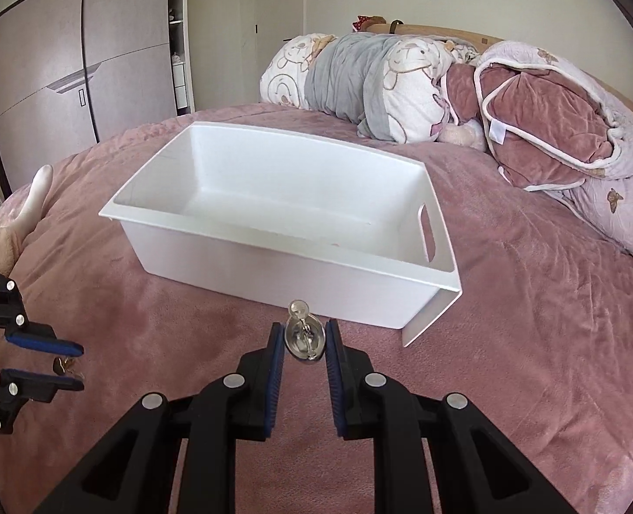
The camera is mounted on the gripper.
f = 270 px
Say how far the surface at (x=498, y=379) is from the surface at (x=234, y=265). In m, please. Estimated: 0.27 m.
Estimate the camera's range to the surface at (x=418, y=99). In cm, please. About 55 cm.
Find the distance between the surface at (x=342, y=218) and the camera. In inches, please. That's 14 in.
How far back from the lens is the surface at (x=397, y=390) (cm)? Depth: 7 cm.
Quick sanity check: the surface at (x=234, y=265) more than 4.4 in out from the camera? Yes.
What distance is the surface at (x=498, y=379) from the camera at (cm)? It's about 20 cm away.
